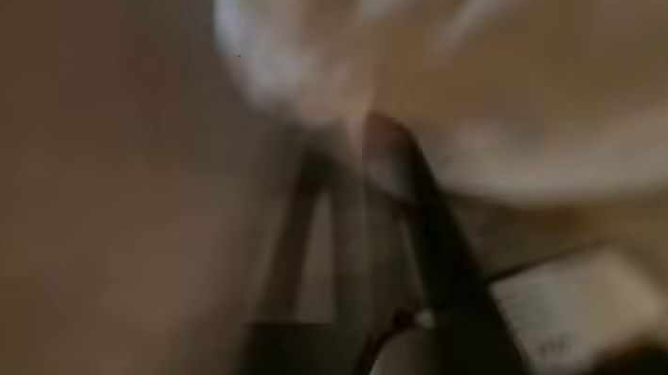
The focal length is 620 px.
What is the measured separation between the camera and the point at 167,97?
34.40 inches

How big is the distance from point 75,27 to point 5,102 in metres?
0.152

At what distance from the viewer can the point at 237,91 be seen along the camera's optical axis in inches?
35.14

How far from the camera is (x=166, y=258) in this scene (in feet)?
2.588

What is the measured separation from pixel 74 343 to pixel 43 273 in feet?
0.319

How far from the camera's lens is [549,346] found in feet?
1.858

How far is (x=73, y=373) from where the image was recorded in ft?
2.437

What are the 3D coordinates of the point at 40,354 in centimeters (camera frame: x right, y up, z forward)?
(-35.8, -20.4, 74.1)

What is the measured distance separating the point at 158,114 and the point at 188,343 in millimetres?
321

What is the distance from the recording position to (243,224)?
817mm

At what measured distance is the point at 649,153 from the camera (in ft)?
1.857

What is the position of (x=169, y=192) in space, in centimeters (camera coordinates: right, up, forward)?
(-22.1, -0.6, 82.1)

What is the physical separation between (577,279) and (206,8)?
66.0cm

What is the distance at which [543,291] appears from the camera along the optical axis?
1.914 ft

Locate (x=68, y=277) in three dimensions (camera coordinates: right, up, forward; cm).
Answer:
(-33.4, -11.4, 76.6)

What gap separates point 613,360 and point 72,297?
0.611 metres

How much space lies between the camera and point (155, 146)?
0.845 m

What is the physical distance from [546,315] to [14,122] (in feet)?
2.341
